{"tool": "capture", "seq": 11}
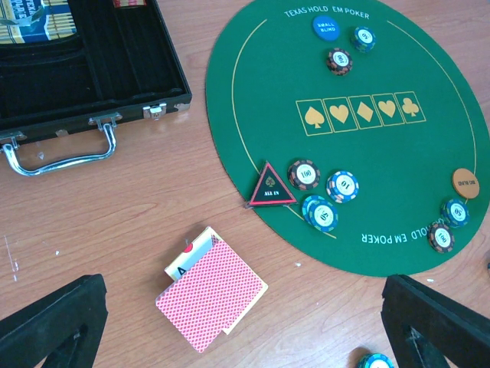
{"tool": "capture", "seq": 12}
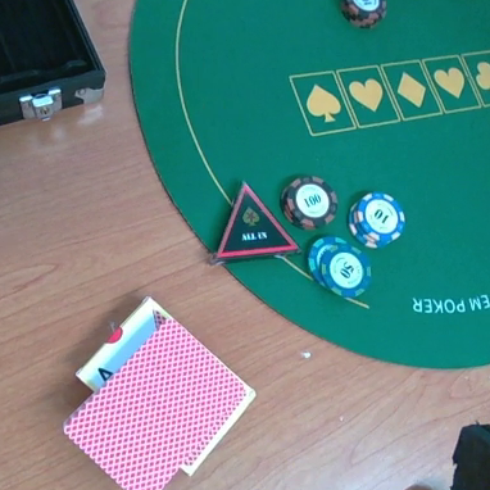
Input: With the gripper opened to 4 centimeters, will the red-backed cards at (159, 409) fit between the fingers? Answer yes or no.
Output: no
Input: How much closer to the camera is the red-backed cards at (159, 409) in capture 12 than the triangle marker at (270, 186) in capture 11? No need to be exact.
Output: 8 centimeters
